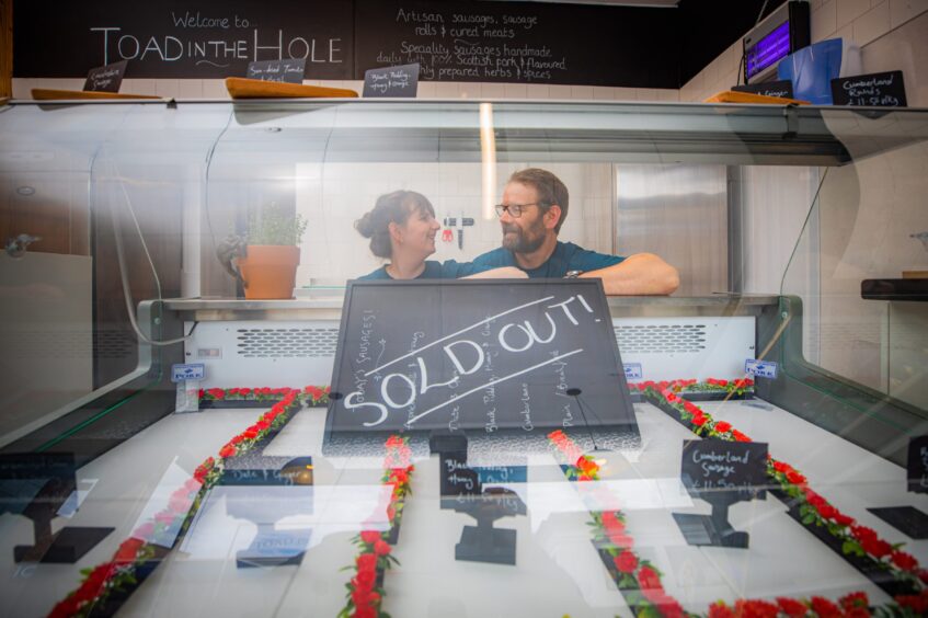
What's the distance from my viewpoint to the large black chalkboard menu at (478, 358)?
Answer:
around 1041 mm
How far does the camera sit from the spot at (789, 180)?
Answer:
around 1202 mm
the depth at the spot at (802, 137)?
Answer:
around 1118 mm
